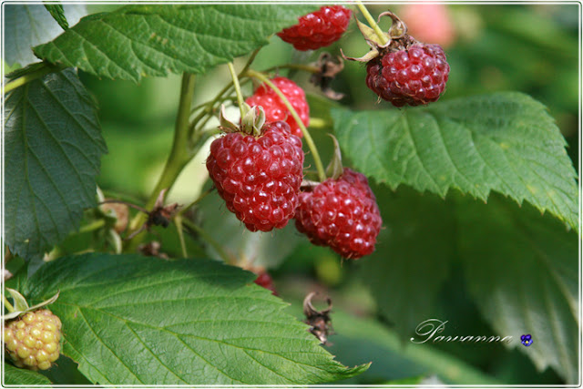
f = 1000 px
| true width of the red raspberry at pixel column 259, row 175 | 0.020 metres |
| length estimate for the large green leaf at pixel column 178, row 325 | 0.072 metres |
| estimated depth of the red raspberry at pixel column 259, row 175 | 0.203 metres |
